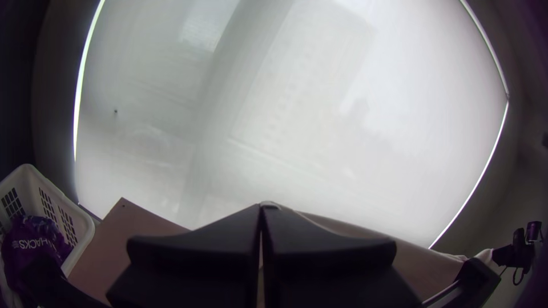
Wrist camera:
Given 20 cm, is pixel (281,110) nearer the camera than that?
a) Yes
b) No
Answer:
b
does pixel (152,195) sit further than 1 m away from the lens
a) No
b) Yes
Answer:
a
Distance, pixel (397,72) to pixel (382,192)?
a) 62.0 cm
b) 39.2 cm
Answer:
b
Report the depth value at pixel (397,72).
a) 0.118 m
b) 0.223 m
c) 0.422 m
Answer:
c
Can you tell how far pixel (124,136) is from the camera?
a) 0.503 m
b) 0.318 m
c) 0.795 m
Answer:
a
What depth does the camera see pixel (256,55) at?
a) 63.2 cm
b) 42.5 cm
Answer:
b
